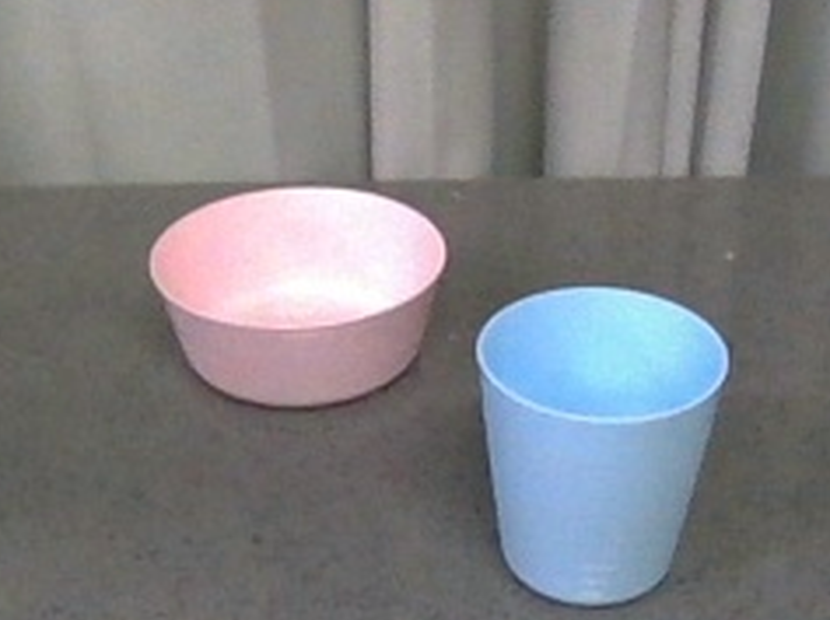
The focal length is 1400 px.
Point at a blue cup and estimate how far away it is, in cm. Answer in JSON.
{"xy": [597, 380], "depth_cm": 47.3}
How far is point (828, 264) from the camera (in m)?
0.661
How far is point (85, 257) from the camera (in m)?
0.674
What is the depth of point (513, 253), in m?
0.674
